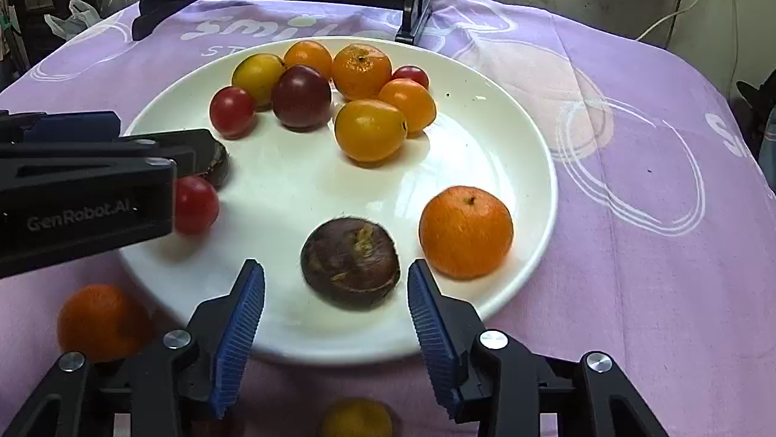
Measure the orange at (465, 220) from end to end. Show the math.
Actual size ≈ 4.2 cm
Edges: (465, 185), (465, 281)
Size in the image = 281 - 185 = 96 px
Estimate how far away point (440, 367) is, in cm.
7.8
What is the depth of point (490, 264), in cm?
14.6
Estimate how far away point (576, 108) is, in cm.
25.7
